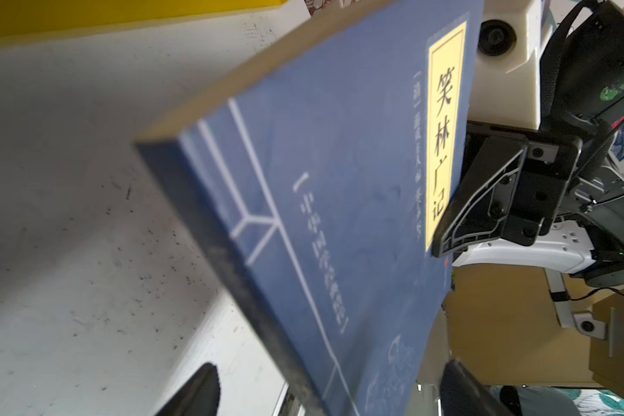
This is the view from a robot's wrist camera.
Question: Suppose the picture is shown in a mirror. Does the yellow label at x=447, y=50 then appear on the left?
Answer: Yes.

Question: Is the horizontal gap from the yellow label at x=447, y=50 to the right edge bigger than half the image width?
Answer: No.

